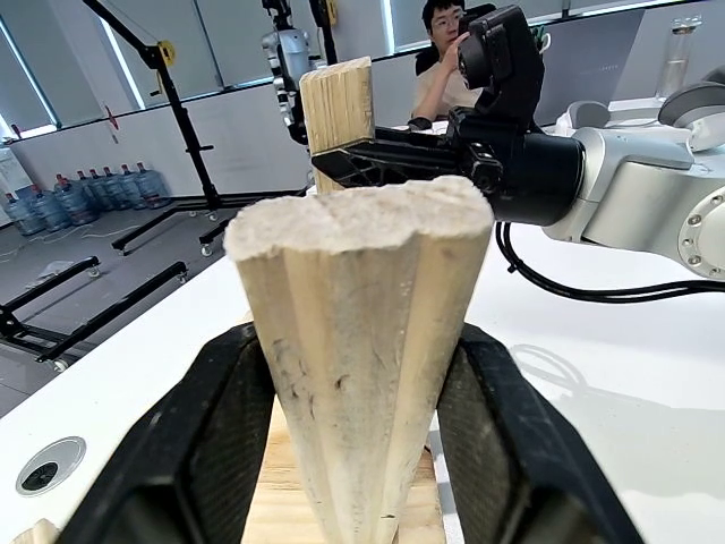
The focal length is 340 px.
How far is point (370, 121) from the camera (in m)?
0.184
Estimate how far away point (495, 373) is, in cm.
6.6
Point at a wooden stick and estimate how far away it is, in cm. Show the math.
Position in the image: (335, 91)
Edges: (303, 111), (372, 101)
Size in pixels = sqrt((372 - 303)**2 + (111 - 101)**2) = 70 px
Real size ~ 3.7 cm
Distance = focal length * real size / size in pixels = 340 * 3.7 / 70 = 18.0 cm
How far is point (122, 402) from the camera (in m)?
0.352
